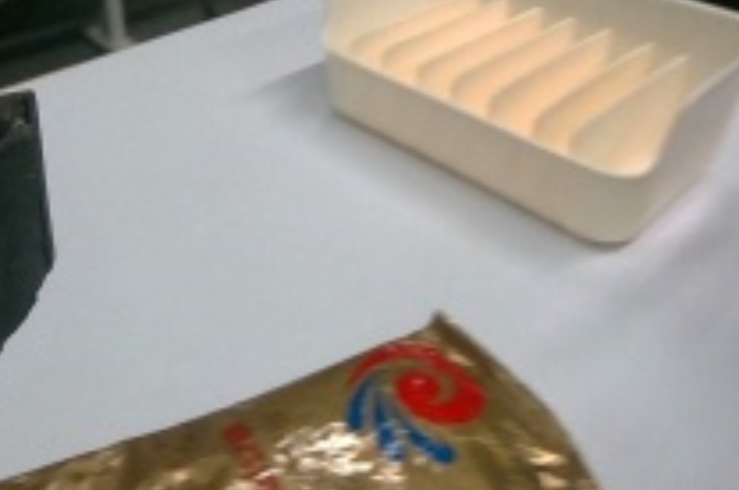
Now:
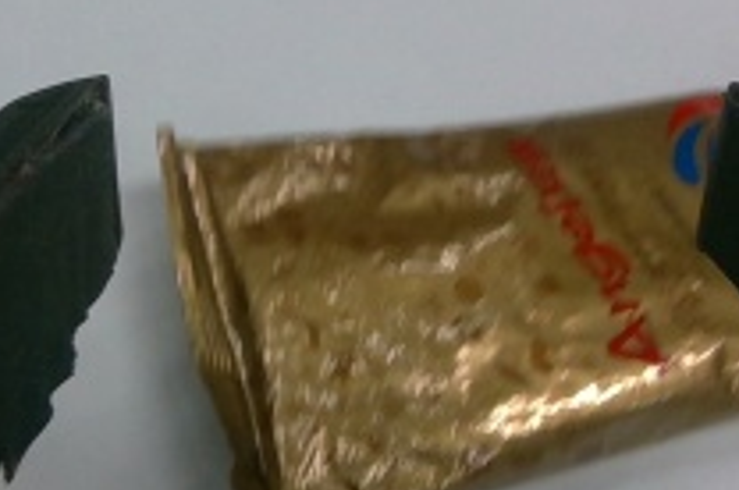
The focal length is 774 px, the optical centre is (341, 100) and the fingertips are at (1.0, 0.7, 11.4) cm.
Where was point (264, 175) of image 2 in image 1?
out of view
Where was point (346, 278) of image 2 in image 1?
out of view
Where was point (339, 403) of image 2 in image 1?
out of view
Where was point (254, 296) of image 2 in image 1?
out of view
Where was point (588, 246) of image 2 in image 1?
out of view
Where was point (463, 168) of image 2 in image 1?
[190, 457]
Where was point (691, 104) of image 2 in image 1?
[368, 360]
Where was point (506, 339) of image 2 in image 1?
out of view
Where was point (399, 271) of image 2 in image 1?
out of view
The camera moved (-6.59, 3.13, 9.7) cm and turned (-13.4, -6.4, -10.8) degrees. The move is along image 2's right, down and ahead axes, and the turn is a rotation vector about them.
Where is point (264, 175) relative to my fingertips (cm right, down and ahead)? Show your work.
Match in image 1: out of view, so can't triangulate
Depth ≈ 18.0 cm
Right of the camera = (x − centre x) × depth / focal length = (264 − 341) × 18.0 / 774 = -1.8 cm
Down from the camera = (y − centre y) × depth / focal length = (175 − 100) × 18.0 / 774 = 1.7 cm
Offset = (right, down, depth) − fingertips = (-1.8, 1.7, 18.0) − (1.0, 0.7, 11.4) = (-2.8, 1.0, 6.6) cm
Between the fingers? no
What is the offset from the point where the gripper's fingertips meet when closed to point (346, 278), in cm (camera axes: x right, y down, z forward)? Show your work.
Match in image 1: out of view, so can't triangulate
Depth ≈ 16.1 cm
Right of the camera = (x − centre x) × depth / focal length = (346 − 341) × 16.1 / 774 = 0.1 cm
Down from the camera = (y − centre y) × depth / focal length = (278 − 100) × 16.1 / 774 = 3.7 cm
Offset = (right, down, depth) − fingertips = (0.1, 3.7, 16.1) − (1.0, 0.7, 11.4) = (-0.9, 3.0, 4.7) cm
Between the fingers? no
